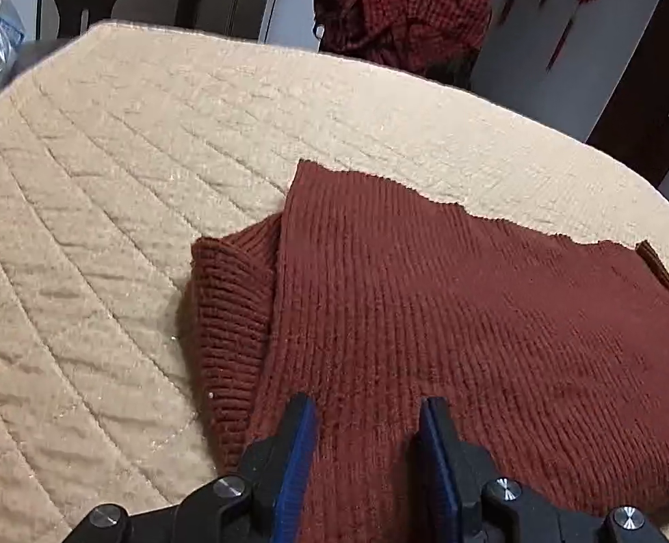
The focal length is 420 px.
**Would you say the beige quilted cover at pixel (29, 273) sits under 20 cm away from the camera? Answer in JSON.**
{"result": true}

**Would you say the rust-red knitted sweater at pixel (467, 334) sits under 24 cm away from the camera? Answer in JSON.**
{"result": true}

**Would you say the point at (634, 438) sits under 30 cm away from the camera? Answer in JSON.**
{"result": true}

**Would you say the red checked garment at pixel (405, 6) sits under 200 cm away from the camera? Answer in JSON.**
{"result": true}

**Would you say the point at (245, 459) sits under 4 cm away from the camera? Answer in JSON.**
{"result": false}

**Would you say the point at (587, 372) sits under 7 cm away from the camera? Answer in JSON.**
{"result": false}

